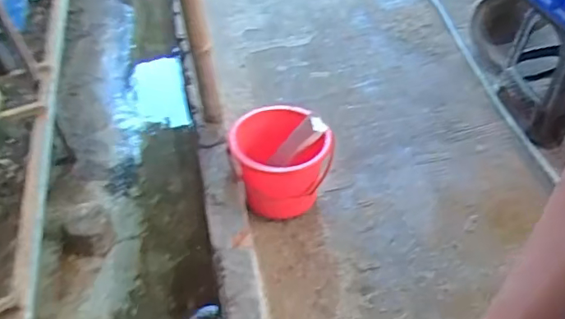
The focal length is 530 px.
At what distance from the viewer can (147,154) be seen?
193.6 cm

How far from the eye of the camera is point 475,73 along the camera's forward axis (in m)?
2.09

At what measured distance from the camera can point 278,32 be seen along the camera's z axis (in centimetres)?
246.8

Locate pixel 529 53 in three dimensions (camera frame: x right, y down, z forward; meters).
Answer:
(0.941, -0.402, 2.012)

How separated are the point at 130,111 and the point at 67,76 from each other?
34.7cm

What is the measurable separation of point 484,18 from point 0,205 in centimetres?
199.7

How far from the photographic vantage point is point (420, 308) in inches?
54.87

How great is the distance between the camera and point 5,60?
1.62m

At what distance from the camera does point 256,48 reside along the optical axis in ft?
7.75

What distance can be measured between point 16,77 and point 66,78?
1.727 feet

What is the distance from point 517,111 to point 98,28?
191.8cm

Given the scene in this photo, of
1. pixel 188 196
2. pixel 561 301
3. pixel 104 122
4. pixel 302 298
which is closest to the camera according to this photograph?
pixel 561 301

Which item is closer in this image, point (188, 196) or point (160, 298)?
point (160, 298)

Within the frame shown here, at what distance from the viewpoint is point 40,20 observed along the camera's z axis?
2335mm

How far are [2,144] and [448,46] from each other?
1840 mm

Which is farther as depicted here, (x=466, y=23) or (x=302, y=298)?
(x=466, y=23)

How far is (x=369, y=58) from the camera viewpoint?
7.346 feet

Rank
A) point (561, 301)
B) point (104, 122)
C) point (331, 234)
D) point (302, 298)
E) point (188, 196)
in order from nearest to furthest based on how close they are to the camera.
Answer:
point (561, 301) → point (302, 298) → point (331, 234) → point (188, 196) → point (104, 122)

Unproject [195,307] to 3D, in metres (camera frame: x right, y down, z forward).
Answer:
(-0.243, 0.410, 1.468)

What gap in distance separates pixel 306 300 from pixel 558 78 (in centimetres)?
108.6

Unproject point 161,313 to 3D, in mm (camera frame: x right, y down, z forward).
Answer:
(-336, 427, 1464)

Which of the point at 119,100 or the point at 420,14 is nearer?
the point at 119,100

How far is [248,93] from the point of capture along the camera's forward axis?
2170 millimetres
